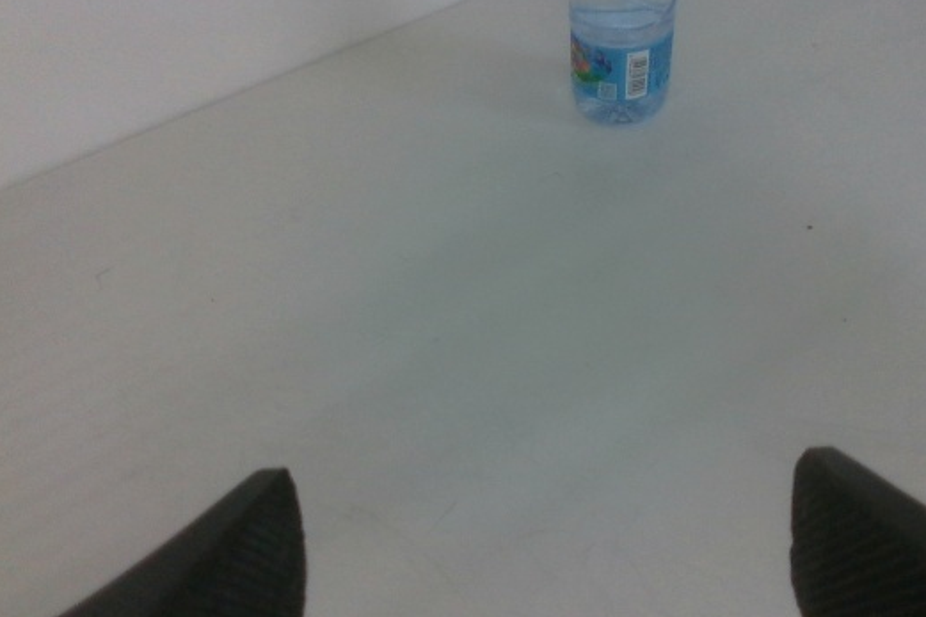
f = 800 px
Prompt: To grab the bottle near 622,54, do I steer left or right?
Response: right

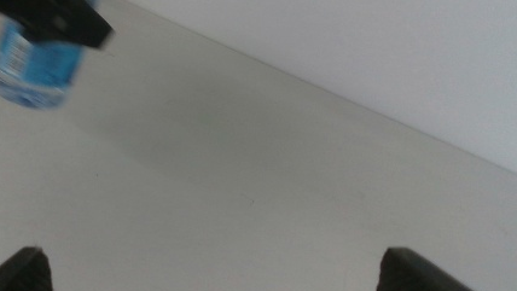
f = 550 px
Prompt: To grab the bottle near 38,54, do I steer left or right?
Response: left

